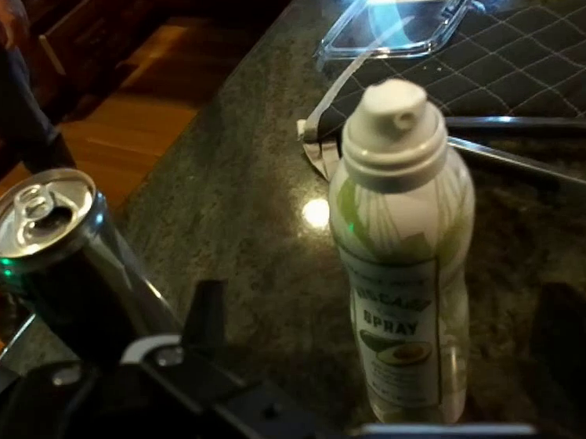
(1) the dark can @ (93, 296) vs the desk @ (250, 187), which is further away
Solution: the desk
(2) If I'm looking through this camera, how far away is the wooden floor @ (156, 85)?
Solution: about 2.270 m
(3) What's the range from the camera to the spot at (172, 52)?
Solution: about 2.418 m
